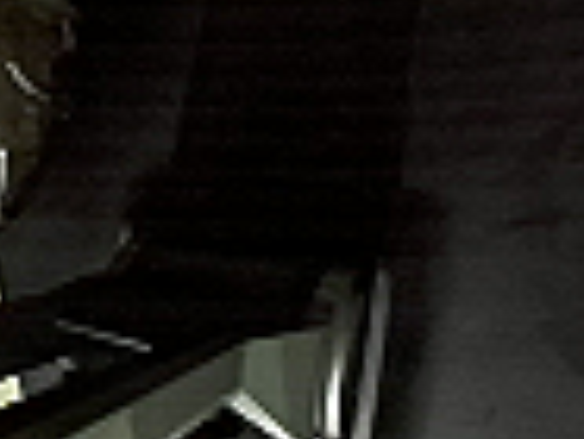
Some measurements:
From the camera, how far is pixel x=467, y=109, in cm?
The camera is 41.6 cm from pixel x=467, y=109.
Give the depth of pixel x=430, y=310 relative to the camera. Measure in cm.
I'd say 40.8 cm.
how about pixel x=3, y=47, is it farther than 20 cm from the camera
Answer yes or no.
yes
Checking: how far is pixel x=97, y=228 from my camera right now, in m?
0.502 m, roughly.
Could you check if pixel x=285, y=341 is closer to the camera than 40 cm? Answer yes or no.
yes
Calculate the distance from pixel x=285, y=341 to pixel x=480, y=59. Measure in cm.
Roughly 24.9 cm.
